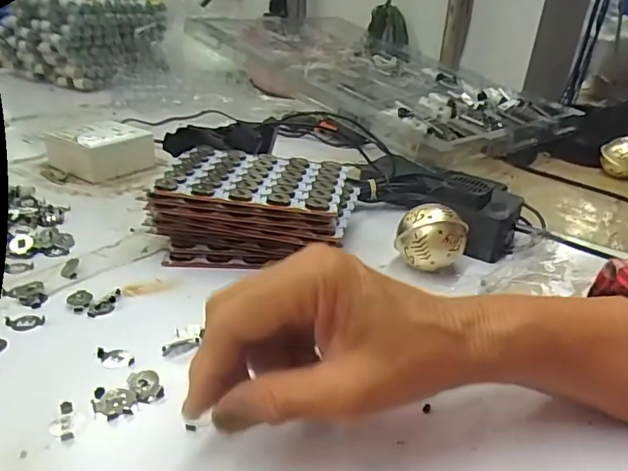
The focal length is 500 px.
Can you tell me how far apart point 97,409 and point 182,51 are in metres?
0.954

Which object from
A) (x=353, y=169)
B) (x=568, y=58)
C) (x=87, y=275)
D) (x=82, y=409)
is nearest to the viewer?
(x=82, y=409)

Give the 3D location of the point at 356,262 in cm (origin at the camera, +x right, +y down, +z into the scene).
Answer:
(1.9, 1.2, 22.0)

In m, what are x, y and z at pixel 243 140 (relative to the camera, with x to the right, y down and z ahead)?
(-0.073, -0.099, 0.519)

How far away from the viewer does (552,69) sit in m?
1.207

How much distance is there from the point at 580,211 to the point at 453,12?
1.588 ft

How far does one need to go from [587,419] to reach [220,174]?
0.313 m

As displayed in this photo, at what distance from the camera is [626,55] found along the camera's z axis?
1.223 meters

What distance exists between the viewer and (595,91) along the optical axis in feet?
4.198

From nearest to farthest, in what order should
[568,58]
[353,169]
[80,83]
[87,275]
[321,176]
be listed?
[87,275], [321,176], [353,169], [80,83], [568,58]

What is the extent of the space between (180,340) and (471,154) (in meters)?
0.417

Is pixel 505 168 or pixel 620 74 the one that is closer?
pixel 505 168

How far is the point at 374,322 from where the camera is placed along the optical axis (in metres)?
0.210

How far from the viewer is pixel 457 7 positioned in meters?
0.874

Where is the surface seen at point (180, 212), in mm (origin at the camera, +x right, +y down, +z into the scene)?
(-103, -18, 387)

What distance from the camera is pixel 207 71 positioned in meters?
1.069

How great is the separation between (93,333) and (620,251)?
465 mm

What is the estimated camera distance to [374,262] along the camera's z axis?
1.405 ft

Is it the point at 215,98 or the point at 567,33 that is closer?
the point at 215,98

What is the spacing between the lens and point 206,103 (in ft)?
2.601

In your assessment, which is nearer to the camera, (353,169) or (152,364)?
(152,364)

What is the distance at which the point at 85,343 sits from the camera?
31.2cm

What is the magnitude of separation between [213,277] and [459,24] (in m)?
0.733
